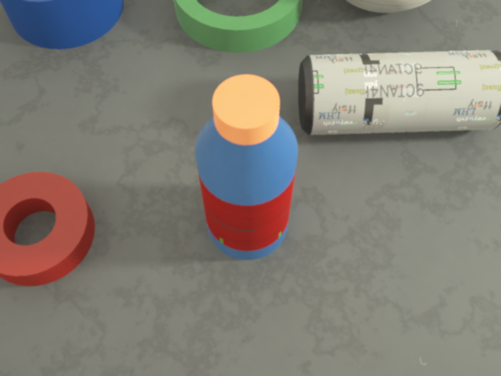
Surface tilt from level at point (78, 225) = 0°
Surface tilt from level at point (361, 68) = 0°
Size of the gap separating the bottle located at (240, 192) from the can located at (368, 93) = 43 millimeters
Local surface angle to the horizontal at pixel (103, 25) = 90°
